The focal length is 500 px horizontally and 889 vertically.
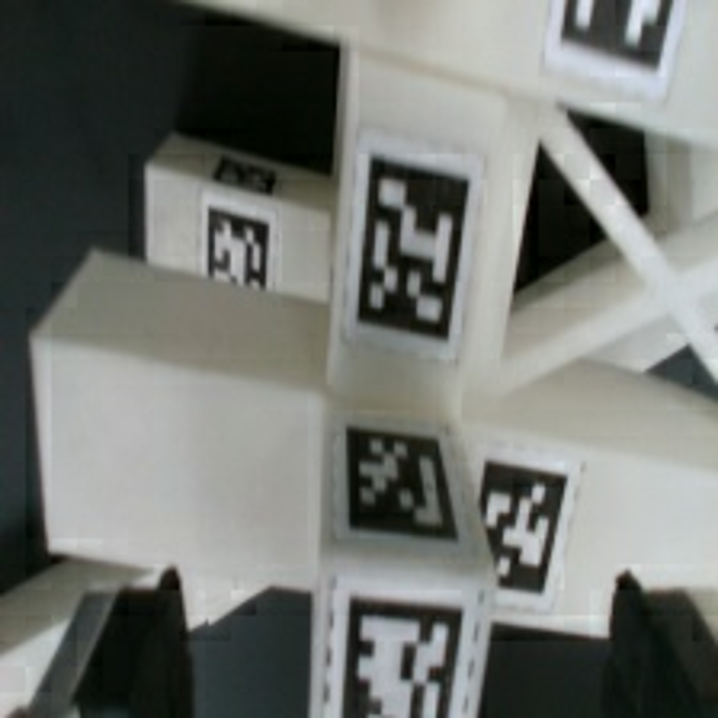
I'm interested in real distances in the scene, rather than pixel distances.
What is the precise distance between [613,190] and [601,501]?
41 millimetres

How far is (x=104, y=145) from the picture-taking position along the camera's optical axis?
7.54 inches

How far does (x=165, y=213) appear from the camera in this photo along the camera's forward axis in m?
0.166

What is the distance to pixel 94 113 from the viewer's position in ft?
0.619

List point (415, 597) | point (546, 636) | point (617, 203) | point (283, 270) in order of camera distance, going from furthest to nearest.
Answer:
point (546, 636)
point (283, 270)
point (617, 203)
point (415, 597)

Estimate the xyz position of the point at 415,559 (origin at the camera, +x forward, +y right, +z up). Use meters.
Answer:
(0.083, 0.008, -0.019)

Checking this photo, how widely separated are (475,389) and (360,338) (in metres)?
0.029

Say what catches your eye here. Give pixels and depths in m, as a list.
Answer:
- tagged block (402,242): 0.102 m
- chair (225,354): 0.109 m

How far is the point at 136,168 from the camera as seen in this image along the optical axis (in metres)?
0.194

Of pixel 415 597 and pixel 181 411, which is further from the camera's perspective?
pixel 181 411

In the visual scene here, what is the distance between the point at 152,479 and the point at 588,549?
0.100 meters

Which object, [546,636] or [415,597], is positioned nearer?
[415,597]

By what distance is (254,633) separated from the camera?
0.247m

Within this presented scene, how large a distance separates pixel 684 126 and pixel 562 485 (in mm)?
49

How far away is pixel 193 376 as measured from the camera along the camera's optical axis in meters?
0.104

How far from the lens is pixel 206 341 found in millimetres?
110

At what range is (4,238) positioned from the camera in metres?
0.198

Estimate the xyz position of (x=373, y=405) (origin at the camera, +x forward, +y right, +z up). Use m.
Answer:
(0.109, 0.002, -0.006)
